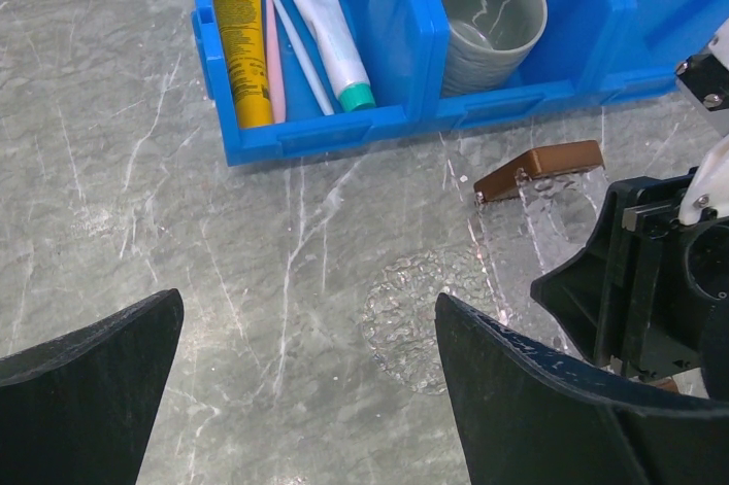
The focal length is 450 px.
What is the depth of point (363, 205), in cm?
38.4
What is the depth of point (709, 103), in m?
0.174
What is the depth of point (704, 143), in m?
0.448
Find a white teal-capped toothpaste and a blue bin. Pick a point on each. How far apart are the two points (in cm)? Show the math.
White teal-capped toothpaste: pixel (360, 97), depth ≈ 36.5 cm
Blue bin: pixel (609, 50), depth ≈ 34.8 cm
Gap in the image plane ≈ 19.9 cm
Depth gap = 36.5 - 34.8 = 1.7 cm
Total distance = √(gap in the image plane² + depth gap²) = √(19.9² + 1.7²) = 20.0 cm
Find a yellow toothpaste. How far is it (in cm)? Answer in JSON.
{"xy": [257, 98], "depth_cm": 35.6}
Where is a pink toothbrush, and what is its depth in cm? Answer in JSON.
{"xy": [272, 48], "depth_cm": 38.9}
